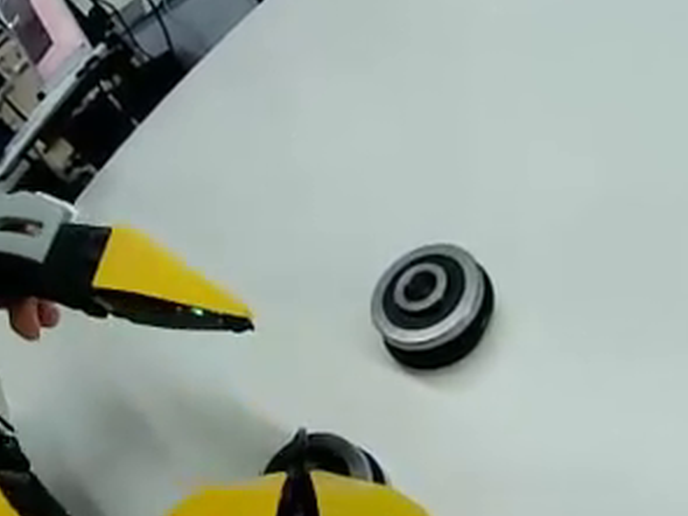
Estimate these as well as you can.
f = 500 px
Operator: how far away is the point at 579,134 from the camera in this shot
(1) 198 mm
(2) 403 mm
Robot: (1) 198 mm
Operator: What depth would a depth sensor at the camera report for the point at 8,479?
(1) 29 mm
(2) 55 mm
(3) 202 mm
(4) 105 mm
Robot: (4) 105 mm
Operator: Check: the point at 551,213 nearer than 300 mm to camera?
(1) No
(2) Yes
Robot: (2) Yes
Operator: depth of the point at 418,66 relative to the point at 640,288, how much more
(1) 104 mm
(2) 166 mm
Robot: (2) 166 mm
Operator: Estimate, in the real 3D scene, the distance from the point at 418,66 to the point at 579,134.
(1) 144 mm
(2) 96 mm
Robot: (1) 144 mm
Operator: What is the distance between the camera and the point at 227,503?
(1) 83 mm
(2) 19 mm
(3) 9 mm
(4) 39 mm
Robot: (1) 83 mm
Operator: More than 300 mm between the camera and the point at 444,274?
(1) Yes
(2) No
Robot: (2) No
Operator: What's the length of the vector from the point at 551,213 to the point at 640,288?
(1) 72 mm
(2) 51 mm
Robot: (2) 51 mm
